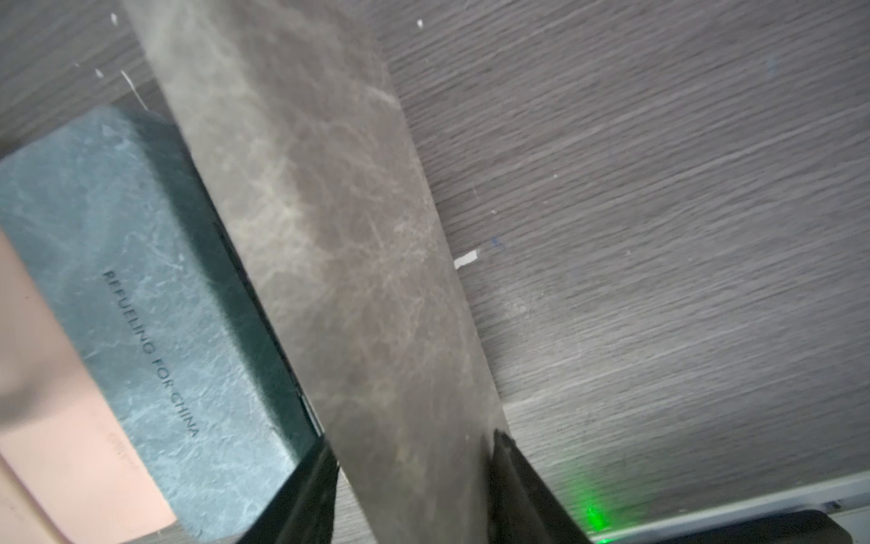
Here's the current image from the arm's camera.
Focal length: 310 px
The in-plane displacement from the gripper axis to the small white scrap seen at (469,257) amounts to 1.9 cm right and 3.5 cm up.
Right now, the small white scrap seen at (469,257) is 7.0 cm from the gripper tips.
